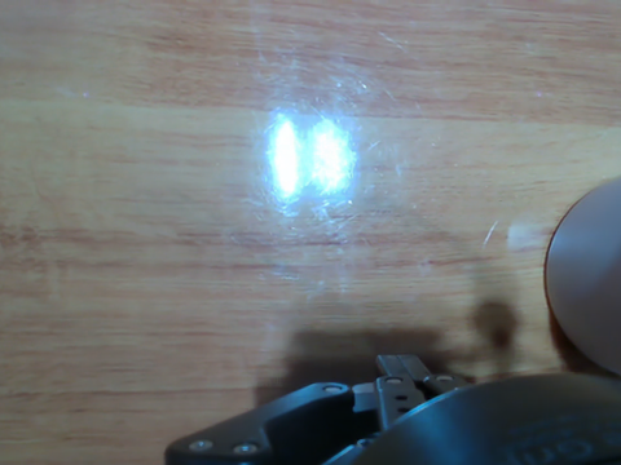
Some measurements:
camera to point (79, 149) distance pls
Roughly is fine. approx. 27 centimeters
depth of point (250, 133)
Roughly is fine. approx. 28 centimeters
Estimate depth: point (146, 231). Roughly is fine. approx. 28 centimeters
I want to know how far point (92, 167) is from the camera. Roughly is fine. approx. 27 centimeters
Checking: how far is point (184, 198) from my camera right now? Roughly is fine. approx. 28 centimeters
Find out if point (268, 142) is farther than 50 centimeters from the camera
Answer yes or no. no
